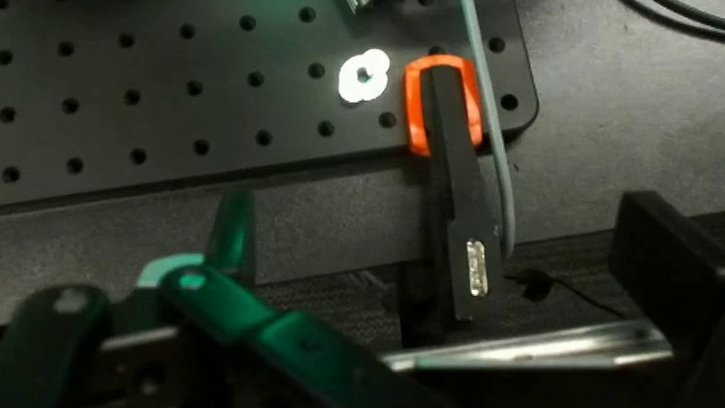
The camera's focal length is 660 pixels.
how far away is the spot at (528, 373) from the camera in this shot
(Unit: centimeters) Around 9.7 centimeters.
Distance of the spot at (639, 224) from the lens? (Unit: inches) Around 6.1 inches.
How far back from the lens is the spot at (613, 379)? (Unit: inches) Around 3.8 inches.
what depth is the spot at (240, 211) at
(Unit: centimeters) Around 14.3 centimeters.
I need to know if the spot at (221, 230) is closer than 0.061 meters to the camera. No.
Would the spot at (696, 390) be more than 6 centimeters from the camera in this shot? Yes.
